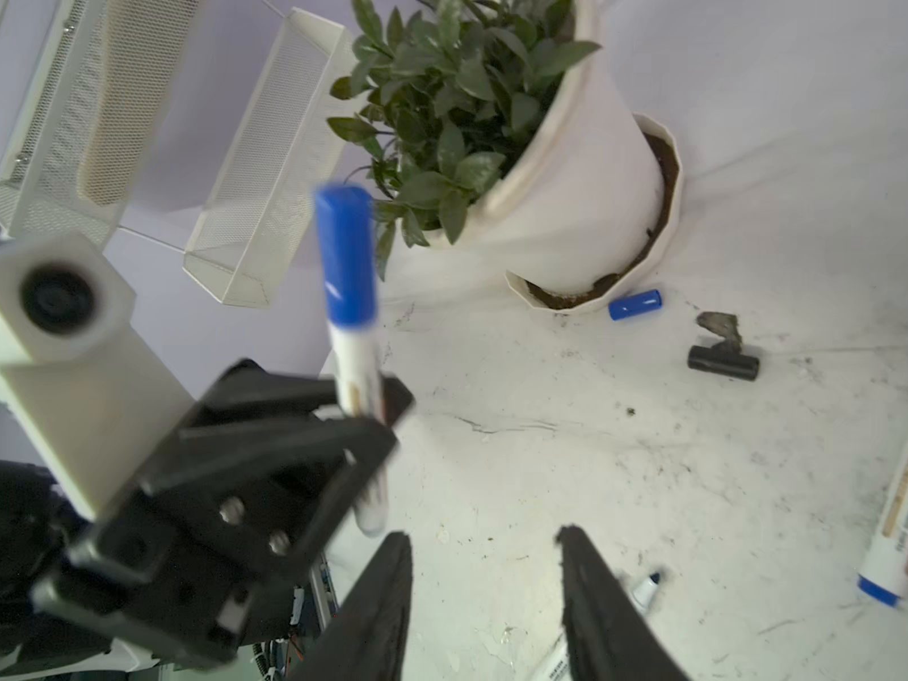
### Which way would you flick the blue cap at <342, 202>, right or left from the camera's view, to widen its gap to the potted plant?
Left.

### Moving a pointer rightward across the image, is the blue cap at <342, 202> reached after the potted plant?
No.

### Adding atmospheric haze in post, where far objects fade toward gray, which of the blue cap at <342, 202> or the potted plant would keep more of its original color?
The blue cap.

